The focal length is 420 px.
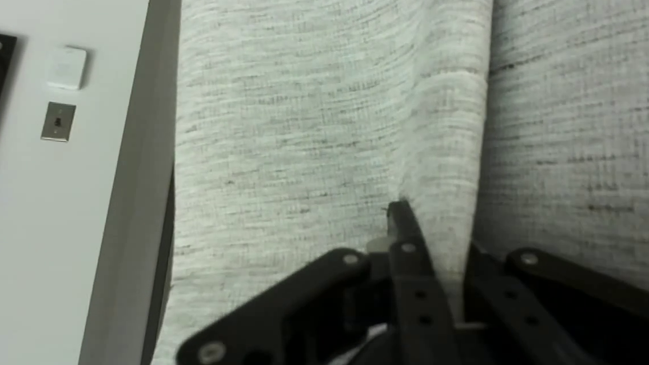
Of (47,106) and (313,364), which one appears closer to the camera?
(313,364)

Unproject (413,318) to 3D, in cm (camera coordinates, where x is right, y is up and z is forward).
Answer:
(1.9, -2.9, 9.0)

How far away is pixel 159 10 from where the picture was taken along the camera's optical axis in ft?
4.85

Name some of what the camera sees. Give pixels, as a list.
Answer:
- curtain (306, 111)

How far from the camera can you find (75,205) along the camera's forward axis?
4.193 ft

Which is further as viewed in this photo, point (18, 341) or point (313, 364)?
point (18, 341)

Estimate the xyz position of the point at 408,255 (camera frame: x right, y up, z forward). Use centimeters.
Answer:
(2.5, -2.1, 12.3)

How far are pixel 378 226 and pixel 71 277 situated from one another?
136.4cm

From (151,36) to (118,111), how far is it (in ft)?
0.98

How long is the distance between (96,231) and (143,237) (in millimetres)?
197

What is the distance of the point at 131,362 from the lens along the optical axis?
148.9cm

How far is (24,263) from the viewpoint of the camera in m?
1.21

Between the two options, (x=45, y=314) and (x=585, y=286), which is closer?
(x=585, y=286)

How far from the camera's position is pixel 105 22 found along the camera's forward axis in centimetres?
138.1

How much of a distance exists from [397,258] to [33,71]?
1.51 m

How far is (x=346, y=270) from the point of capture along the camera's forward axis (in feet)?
0.38

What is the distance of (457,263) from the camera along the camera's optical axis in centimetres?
12.0

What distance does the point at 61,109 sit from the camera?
4.231 feet
